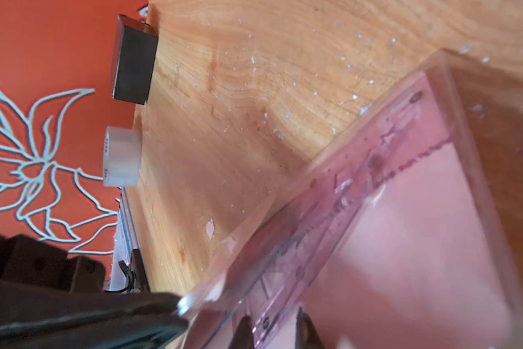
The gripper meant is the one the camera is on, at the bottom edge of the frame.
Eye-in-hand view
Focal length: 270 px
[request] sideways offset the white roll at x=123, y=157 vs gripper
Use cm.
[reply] Left 24.8 cm
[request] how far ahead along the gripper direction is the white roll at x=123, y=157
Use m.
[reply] ~0.334 m
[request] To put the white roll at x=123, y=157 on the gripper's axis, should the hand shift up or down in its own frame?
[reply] Down
